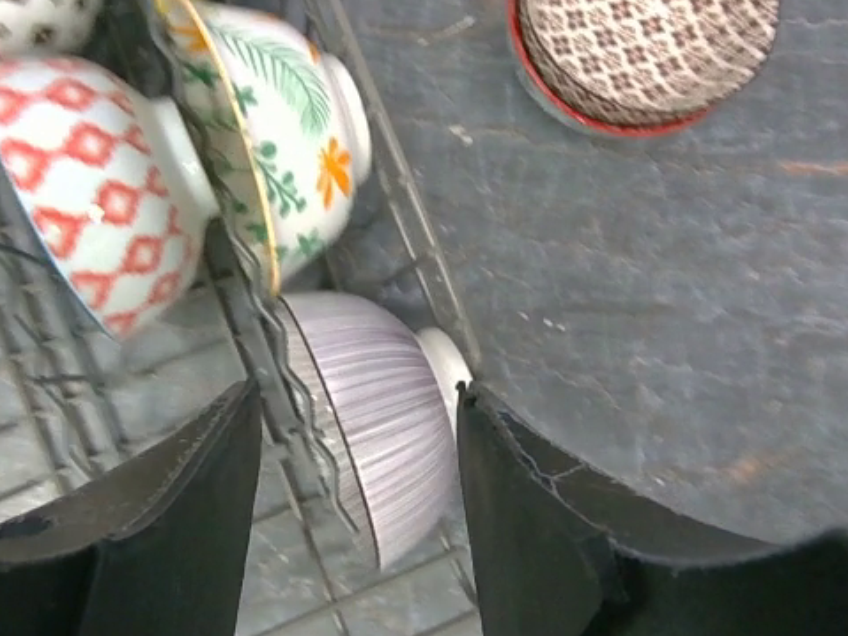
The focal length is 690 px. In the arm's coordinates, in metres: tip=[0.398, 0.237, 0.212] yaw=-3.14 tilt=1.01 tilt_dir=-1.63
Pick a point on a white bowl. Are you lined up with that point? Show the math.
White bowl: pixel (379, 381)
Going straight down, the gripper lands at: (336, 406)
Gap right in the image ≈ 0.015 m
Gap up in the image ≈ 0.008 m
Image right, in the arm's axes = (cos(yaw), sin(yaw)) = (cos(-3.14), sin(-3.14)) = (-1.000, -0.002)
Image up, in the arm's axes = (-sin(yaw), cos(yaw)) = (0.002, -1.000)
Move = gap right × image right + gap up × image up = 0.015 × (-1.000, -0.002) + 0.008 × (0.002, -1.000) = (-0.015, -0.008) m
Target = tip + move = (0.398, 0.237) + (-0.015, -0.008) = (0.383, 0.229) m
Length of the move = √((-0.015)² + (-0.008)²) = 0.017 m
Lined up (within 0.02 m)? 0.017 < 0.02, so yes
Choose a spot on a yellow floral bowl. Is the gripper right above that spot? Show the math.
Yellow floral bowl: pixel (298, 94)
Going straight down, the gripper lands at: (336, 406)
Gap right in the image ≈ -0.014 m
Gap up in the image ≈ 0.104 m
Image right, in the arm's axes = (cos(yaw), sin(yaw)) = (cos(-3.14), sin(-3.14)) = (-1.000, -0.002)
Image up, in the arm's axes = (-sin(yaw), cos(yaw)) = (0.002, -1.000)
Move = gap right × image right + gap up × image up = -0.014 × (-1.000, -0.002) + 0.104 × (0.002, -1.000) = (0.014, -0.104) m
Target = tip + move = (0.398, 0.237) + (0.014, -0.104) = (0.412, 0.133) m
Length of the move = √(0.014² + (-0.104)²) = 0.105 m
Lined up (within 0.02 m)? 0.105 ≥ 0.02, so no
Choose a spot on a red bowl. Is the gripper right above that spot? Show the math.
Red bowl: pixel (533, 84)
Going straight down, the gripper lands at: (336, 406)
Gap right in the image ≈ 0.093 m
Gap up in the image ≈ 0.145 m
Image right, in the arm's axes = (cos(yaw), sin(yaw)) = (cos(-3.14), sin(-3.14)) = (-1.000, -0.002)
Image up, in the arm's axes = (-sin(yaw), cos(yaw)) = (0.002, -1.000)
Move = gap right × image right + gap up × image up = 0.093 × (-1.000, -0.002) + 0.145 × (0.002, -1.000) = (-0.093, -0.145) m
Target = tip + move = (0.398, 0.237) + (-0.093, -0.145) = (0.305, 0.092) m
Length of the move = √((-0.093)² + (-0.145)²) = 0.172 m
Lined up (within 0.02 m)? 0.172 ≥ 0.02, so no
